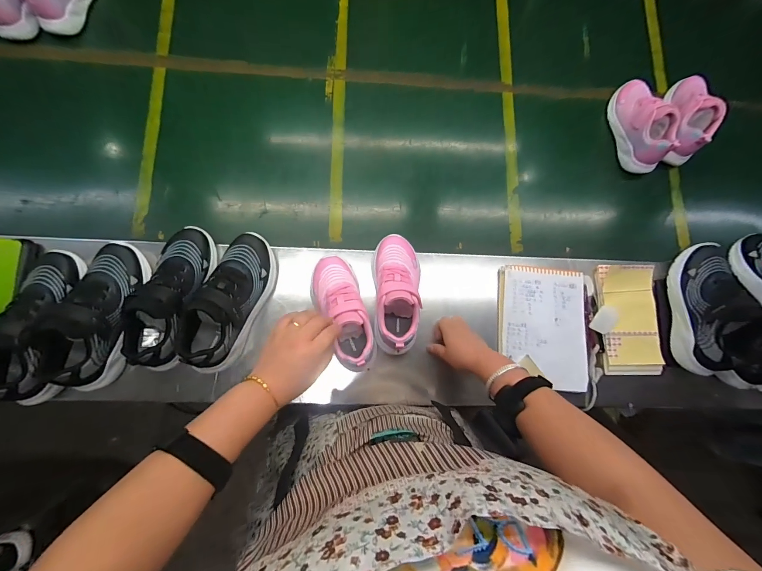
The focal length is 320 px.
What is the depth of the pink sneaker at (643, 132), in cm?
65.0
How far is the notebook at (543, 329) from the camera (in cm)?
57.7
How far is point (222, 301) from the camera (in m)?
0.455
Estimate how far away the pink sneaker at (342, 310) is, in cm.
51.5
